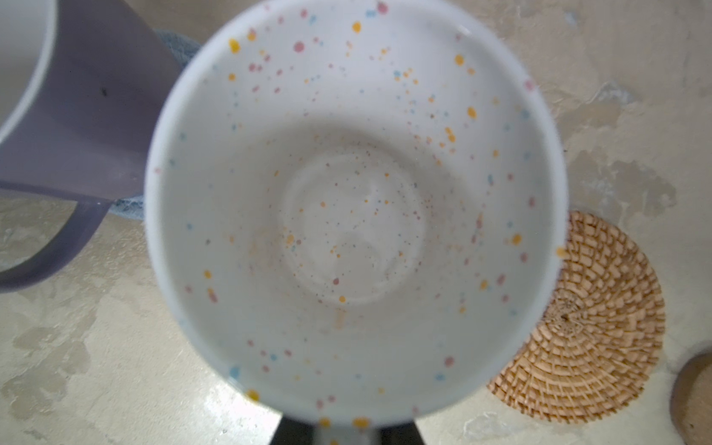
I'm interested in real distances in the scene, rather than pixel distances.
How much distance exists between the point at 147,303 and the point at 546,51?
0.269 metres

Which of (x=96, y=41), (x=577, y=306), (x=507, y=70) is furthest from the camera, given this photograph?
(x=577, y=306)

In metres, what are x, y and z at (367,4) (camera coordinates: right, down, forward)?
(0.002, -0.045, 0.062)

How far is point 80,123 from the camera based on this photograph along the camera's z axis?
0.087 m

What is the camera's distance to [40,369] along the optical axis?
16.6cm

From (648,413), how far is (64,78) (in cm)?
29.1

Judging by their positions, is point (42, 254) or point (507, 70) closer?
point (507, 70)

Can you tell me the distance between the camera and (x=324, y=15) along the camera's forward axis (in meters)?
0.064

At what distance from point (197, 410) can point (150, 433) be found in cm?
3.1

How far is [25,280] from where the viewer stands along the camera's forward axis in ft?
0.372

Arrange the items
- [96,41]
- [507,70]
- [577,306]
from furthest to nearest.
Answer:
[577,306] > [96,41] > [507,70]

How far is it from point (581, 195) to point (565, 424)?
0.392ft

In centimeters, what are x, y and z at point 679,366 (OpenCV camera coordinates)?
(17.7, 7.4, 16.5)

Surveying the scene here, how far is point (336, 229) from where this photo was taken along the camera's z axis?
139 millimetres

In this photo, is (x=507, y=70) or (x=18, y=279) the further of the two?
(x=18, y=279)

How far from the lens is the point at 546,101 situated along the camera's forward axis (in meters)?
0.166

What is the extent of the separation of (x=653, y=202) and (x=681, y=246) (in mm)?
27

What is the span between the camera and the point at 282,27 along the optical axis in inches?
2.50

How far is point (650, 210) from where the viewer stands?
0.166 metres

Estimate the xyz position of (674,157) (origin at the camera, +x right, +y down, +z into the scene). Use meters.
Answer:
(0.177, -0.034, 0.166)

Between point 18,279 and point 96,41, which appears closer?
point 96,41

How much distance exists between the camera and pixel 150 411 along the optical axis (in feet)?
0.542

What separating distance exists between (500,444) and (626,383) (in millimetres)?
74
